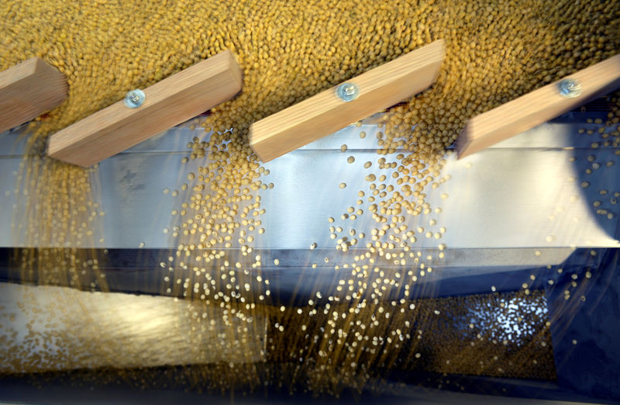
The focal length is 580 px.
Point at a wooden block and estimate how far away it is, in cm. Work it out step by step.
Pixel: (149, 114)
Opposite edges: (52, 156), (239, 69)
Size in the image = sqrt((239 - 52)**2 + (156 - 69)**2) = 206 px
Physical size ~ 19.0 cm
Distance = focal length * physical size / size in the image = 580 * 19.0 / 206 = 53.5 cm
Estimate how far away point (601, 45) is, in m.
0.515
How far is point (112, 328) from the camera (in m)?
0.728
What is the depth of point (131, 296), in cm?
72.7
